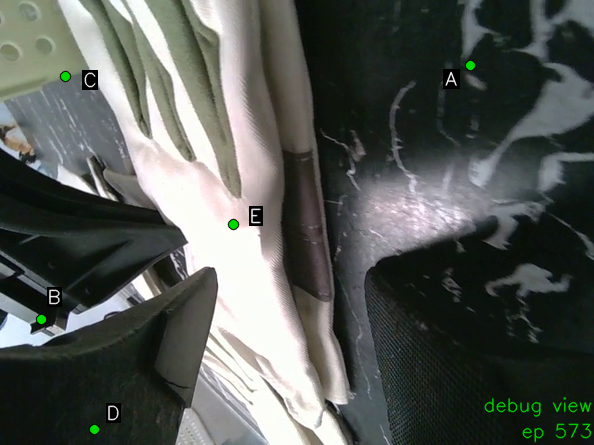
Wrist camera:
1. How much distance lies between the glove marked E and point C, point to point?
132 mm.
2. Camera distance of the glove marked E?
156 mm.
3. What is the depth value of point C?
195 mm.
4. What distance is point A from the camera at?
86 mm.
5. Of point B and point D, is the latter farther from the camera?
Nope.
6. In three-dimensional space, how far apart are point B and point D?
199 mm.
